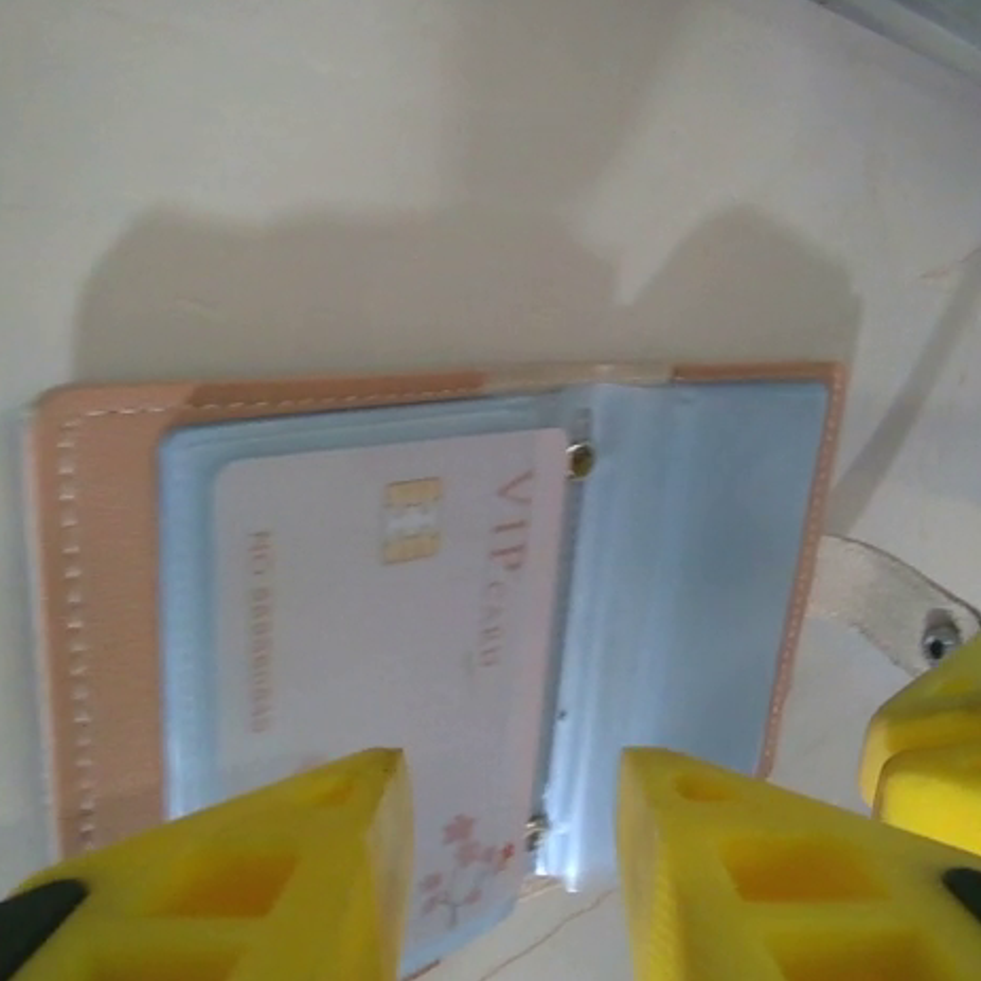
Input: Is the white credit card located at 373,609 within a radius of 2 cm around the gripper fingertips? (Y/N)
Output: N
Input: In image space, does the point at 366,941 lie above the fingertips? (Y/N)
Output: N
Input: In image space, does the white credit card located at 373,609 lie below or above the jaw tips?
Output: above
